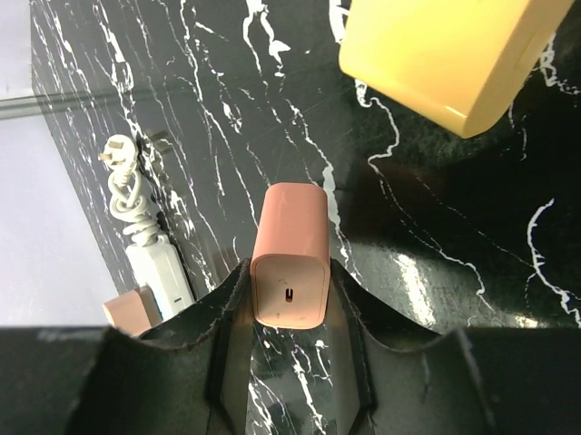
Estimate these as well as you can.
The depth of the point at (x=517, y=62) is 8.0 cm.
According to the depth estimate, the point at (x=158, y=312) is 36.6 cm from the camera.
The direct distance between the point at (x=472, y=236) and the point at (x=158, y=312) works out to 33.1 cm.
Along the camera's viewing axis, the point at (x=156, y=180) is 33.0 cm out.
